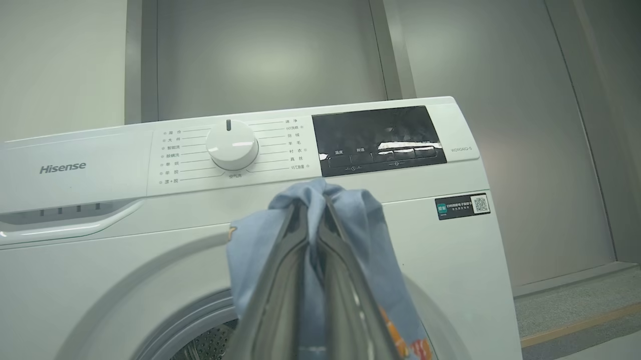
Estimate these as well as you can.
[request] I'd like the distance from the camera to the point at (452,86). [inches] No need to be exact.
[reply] approximately 52 inches
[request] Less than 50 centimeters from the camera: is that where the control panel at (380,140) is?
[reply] yes
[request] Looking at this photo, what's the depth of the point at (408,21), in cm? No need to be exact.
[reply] approximately 134 centimeters
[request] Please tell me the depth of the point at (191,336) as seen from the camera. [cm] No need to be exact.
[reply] approximately 25 centimeters
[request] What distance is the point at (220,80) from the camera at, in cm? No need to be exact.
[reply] approximately 125 centimeters
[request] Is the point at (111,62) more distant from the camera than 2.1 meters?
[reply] no
